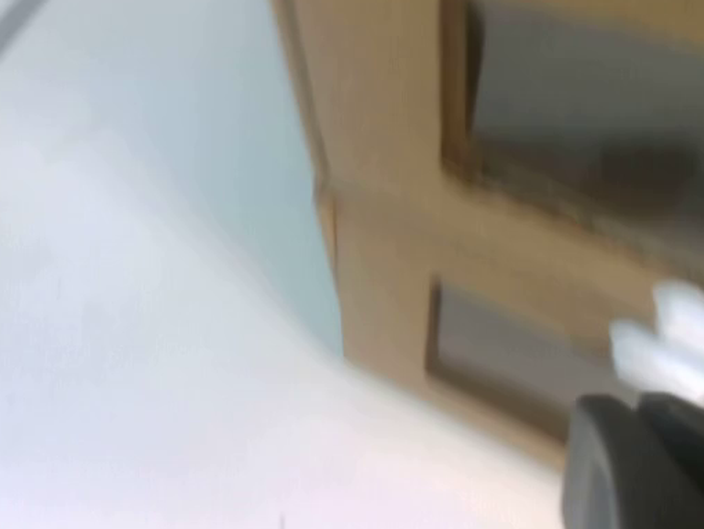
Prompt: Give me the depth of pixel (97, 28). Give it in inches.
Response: 25.9 in

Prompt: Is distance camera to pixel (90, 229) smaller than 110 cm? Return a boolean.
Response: true

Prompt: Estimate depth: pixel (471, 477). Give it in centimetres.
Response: 40.3 cm

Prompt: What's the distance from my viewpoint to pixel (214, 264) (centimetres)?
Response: 50.1 cm

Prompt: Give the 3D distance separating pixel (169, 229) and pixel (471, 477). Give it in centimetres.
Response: 24.4 cm

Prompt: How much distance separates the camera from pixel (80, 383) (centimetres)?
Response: 46.3 cm

